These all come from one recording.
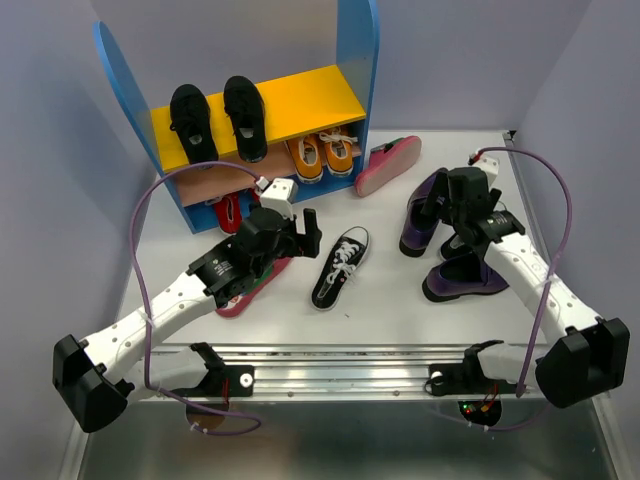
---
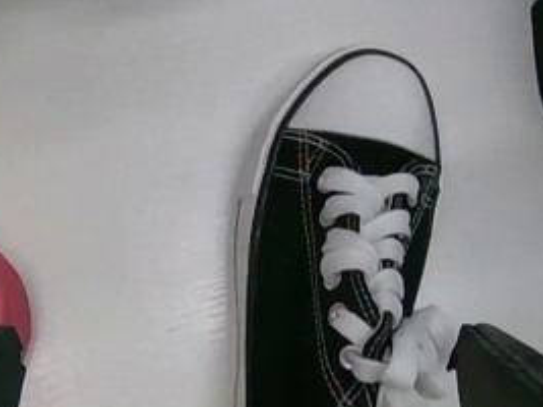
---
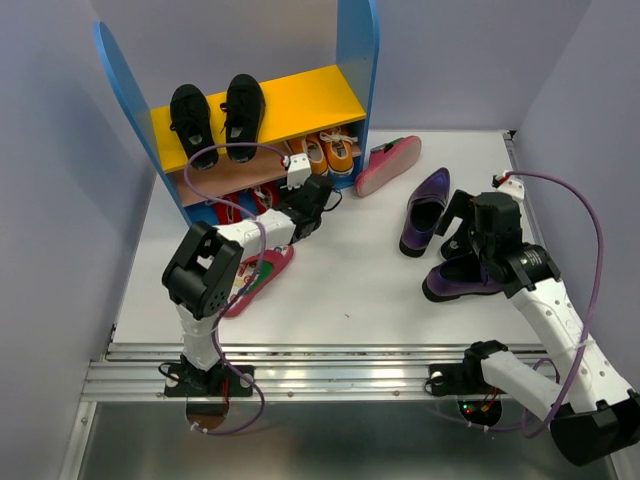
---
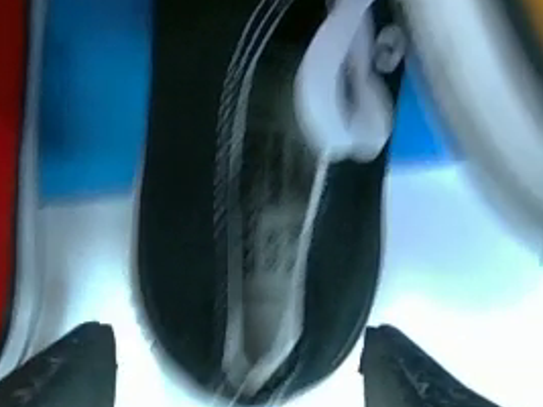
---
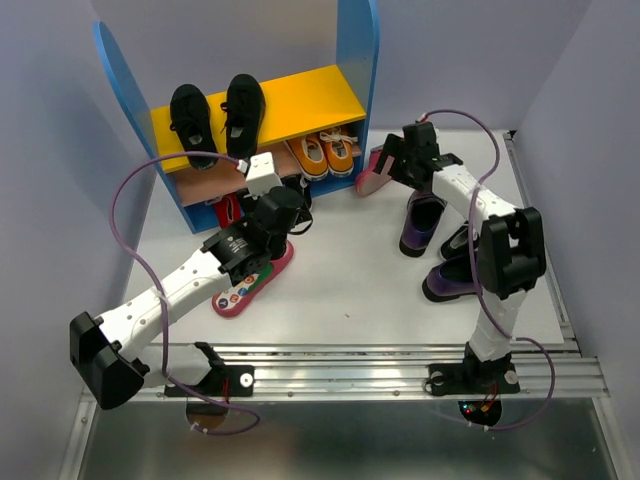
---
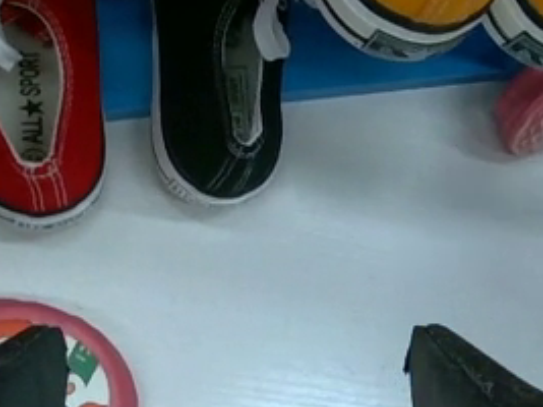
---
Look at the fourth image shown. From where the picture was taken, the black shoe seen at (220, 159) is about 0.164 metres away.
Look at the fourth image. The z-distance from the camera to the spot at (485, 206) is 0.239 metres.
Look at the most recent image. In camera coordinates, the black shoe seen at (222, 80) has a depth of 0.363 metres.
